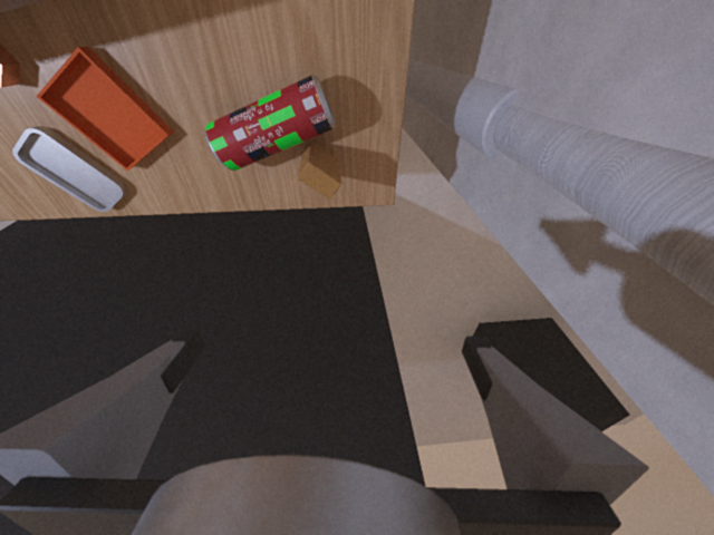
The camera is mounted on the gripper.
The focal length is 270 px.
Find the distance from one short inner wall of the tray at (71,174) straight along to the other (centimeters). 9.0 centimeters
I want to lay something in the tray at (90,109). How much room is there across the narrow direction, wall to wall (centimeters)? 7.0 centimeters
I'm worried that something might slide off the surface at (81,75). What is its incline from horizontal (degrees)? 0°
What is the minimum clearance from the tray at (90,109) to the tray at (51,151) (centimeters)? 2.9 centimeters
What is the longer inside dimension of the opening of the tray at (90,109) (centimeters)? 8.5 centimeters
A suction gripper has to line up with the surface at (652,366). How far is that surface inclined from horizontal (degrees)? 90°
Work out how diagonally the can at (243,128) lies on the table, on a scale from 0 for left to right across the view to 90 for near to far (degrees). 20°
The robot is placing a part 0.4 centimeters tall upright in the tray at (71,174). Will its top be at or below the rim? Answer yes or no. Yes
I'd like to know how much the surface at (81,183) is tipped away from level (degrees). 0°
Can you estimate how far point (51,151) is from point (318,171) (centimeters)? 31.9 centimeters
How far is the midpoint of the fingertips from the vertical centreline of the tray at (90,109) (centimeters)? 23.6 centimeters
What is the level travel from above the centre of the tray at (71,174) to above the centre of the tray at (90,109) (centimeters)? 9.8 centimeters
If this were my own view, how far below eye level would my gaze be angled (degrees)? 49°
